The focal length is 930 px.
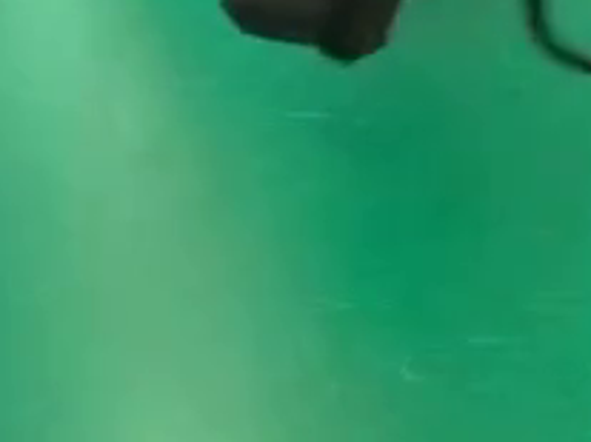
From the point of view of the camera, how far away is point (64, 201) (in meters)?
0.486

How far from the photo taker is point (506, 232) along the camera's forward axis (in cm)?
45.8

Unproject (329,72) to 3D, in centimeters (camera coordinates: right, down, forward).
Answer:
(1.7, -7.8, 50.4)

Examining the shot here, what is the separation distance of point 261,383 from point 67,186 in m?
0.152

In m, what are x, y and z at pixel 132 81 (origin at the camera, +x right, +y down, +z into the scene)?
(-0.091, -0.076, 0.514)

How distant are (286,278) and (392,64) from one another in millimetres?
131

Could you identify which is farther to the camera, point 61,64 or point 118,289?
point 61,64

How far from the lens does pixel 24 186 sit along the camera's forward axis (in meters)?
0.493

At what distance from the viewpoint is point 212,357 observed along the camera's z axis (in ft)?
1.456

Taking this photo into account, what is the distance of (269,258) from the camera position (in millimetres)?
463

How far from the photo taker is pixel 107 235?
1.561 ft

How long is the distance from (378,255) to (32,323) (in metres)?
0.176

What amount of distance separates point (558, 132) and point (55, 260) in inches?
10.29

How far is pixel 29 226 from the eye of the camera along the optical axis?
1.583ft

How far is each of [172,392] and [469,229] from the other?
0.164 meters

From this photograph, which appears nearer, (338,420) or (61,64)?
(338,420)

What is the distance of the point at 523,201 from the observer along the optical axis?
46.4cm

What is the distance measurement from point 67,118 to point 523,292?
257 millimetres

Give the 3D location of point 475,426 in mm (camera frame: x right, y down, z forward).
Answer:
(80, 93, 421)

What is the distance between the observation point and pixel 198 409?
434mm
